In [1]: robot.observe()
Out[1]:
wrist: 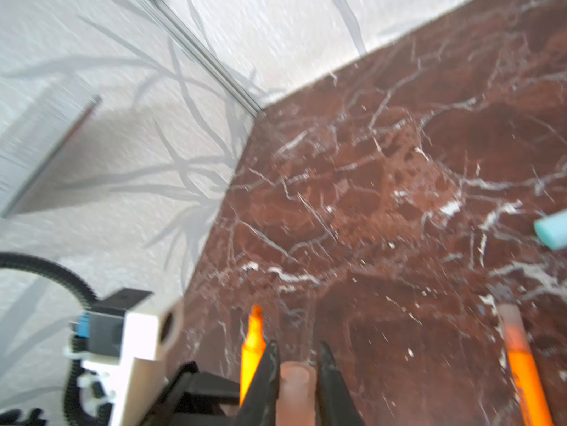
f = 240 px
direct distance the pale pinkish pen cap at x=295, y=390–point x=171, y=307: 11 cm
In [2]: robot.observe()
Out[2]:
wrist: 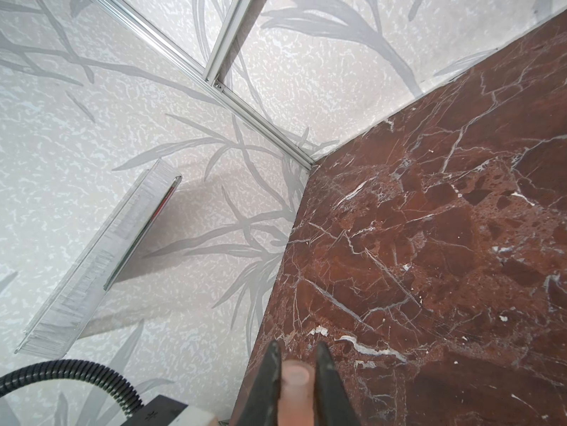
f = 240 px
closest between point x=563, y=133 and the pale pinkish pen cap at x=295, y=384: The pale pinkish pen cap at x=295, y=384
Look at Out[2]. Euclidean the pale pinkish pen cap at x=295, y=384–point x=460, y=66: 60 cm
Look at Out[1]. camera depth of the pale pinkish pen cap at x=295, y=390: 8 cm
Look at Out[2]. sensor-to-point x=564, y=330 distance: 20 cm
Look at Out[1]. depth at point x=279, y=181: 54 cm
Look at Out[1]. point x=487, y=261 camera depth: 23 cm
